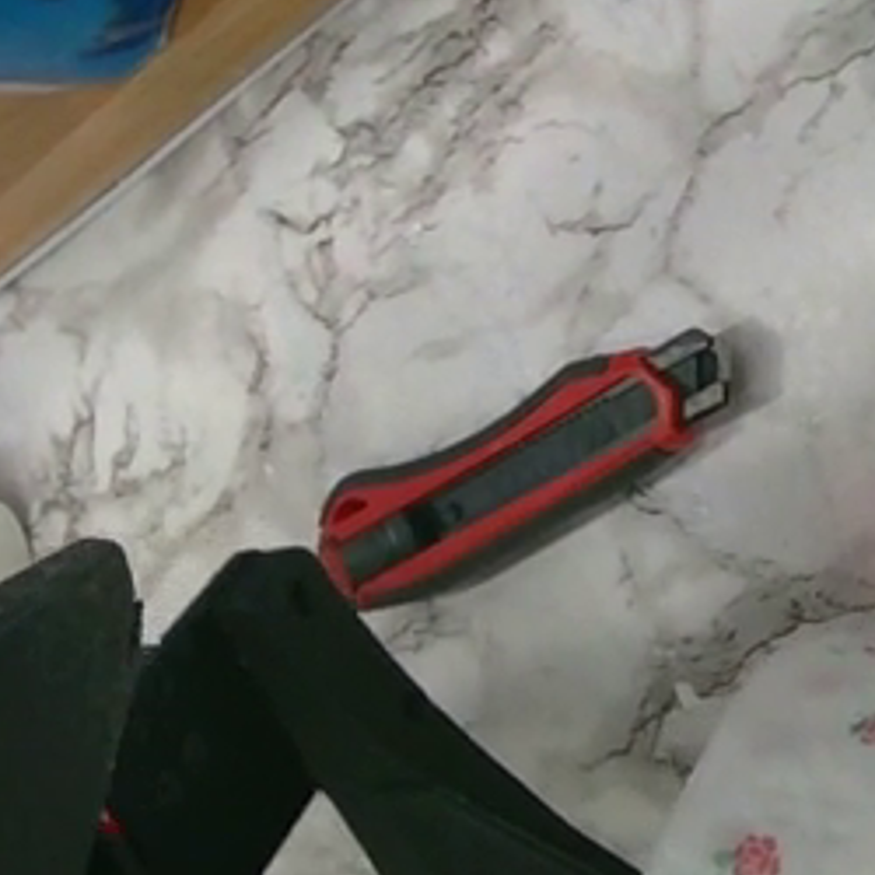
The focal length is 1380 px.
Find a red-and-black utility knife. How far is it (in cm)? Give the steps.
Location: (421, 526)
Edges: (506, 418), (562, 530)
Apparent span = sqrt((562 - 506)^2 + (530 - 418)^2) = 125 px
True span ≈ 3.2 cm
Depth = focal length * true span / apparent span = 1380 * 3.2 / 125 = 35.3 cm
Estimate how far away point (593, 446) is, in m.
0.339
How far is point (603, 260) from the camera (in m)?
0.349
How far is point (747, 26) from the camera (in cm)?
31.6
